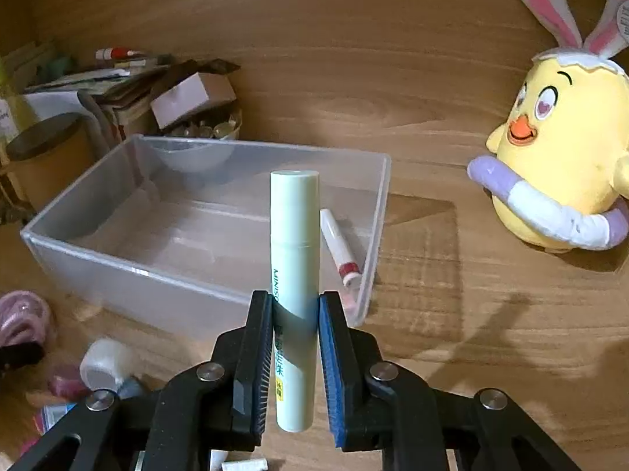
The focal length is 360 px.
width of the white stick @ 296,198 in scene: 1.4 centimeters
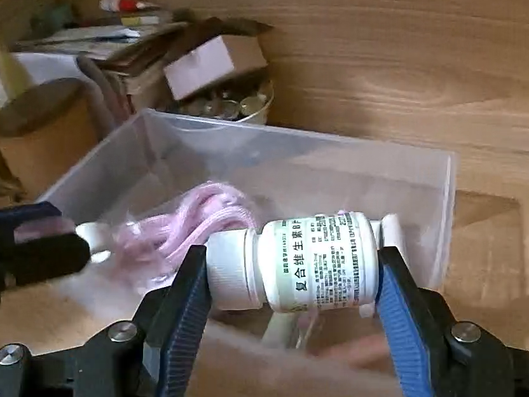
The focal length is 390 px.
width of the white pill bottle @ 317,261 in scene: 2.8 centimeters
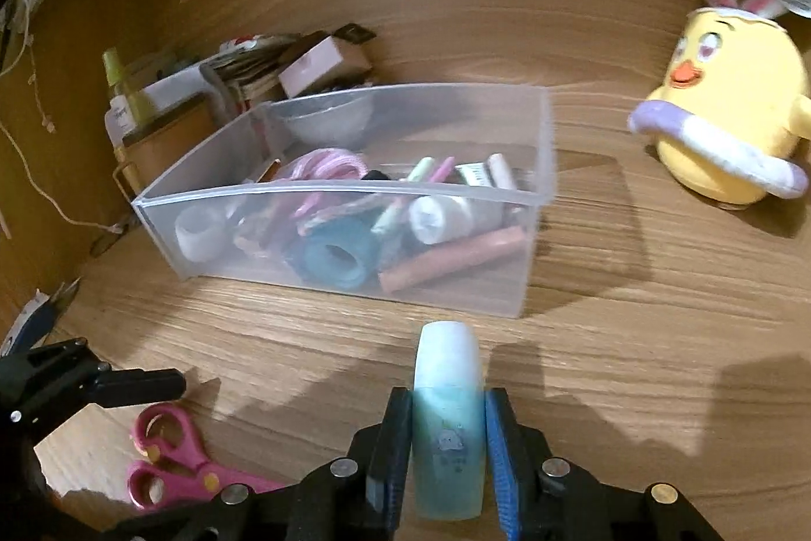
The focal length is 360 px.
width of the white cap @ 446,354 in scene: 2.3 centimeters
